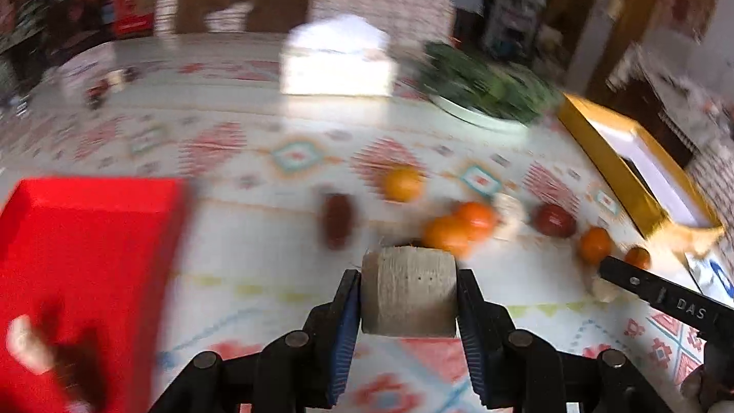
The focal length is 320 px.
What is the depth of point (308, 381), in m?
0.067
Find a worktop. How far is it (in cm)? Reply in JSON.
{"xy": [257, 158], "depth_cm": 27.4}
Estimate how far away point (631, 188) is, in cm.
33.8
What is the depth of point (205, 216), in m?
0.212
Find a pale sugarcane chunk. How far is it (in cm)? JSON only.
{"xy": [409, 293], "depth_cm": 10.3}
